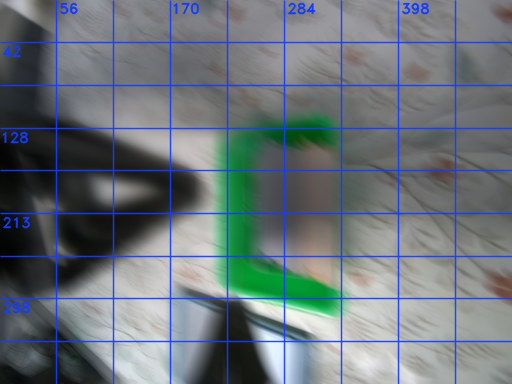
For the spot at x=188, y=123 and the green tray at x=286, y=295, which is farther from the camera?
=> the spot at x=188, y=123
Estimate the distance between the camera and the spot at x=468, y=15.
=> ~16.0 cm
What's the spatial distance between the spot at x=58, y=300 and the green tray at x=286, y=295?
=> ~47.9 cm
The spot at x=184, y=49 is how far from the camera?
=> ~26.6 cm
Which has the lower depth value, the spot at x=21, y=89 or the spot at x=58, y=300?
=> the spot at x=58, y=300
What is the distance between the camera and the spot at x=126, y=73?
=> ~31.5 cm
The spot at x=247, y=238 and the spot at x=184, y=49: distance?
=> ~23.8 cm
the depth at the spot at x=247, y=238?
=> ~19.3 cm
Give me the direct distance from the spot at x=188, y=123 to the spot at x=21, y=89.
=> ~53.0 cm
